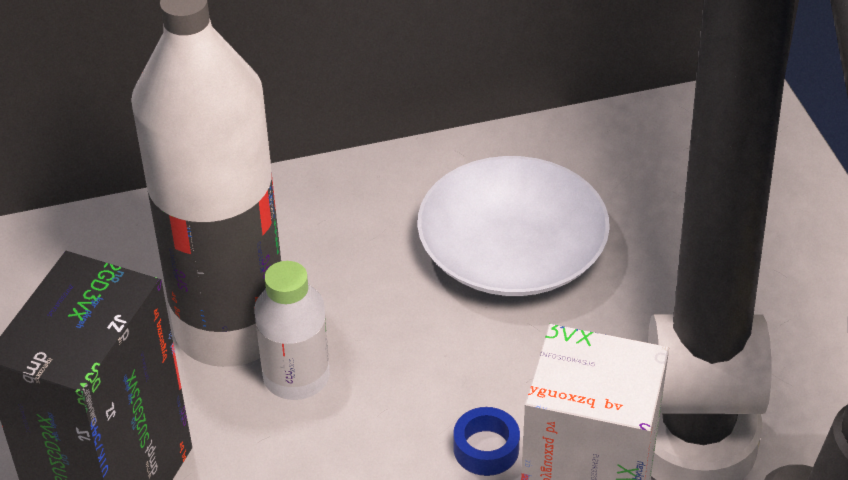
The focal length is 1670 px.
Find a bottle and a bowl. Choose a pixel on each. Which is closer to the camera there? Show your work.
Bottle: pixel (207, 184), depth ~ 112.2 cm
Bowl: pixel (513, 225), depth ~ 135.3 cm
Comparison: 112.2 < 135.3
Closer to the camera: bottle
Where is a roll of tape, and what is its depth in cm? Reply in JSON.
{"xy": [489, 424], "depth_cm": 120.6}
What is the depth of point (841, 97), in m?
2.400
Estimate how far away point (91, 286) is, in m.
1.071
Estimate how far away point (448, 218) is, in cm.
134.7
